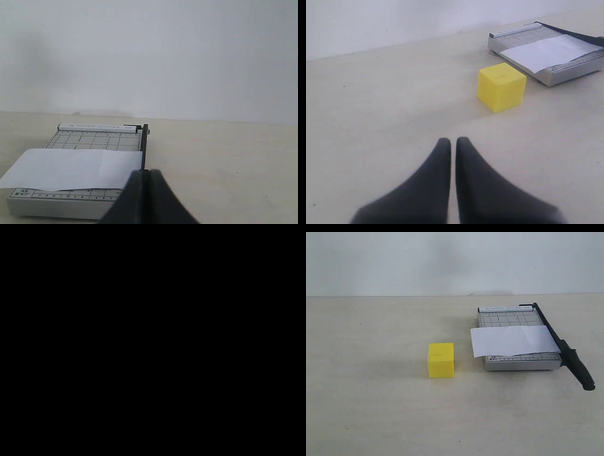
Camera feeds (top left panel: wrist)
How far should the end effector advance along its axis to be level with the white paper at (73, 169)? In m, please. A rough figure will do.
I'd say 0.28m.

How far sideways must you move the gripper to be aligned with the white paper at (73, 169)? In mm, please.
115mm to the left, roughly.

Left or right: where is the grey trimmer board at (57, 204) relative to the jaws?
Left.

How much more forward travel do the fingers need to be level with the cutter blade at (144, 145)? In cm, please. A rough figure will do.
It's 36cm.

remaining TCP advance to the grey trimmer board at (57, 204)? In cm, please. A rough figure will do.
Something like 21cm.

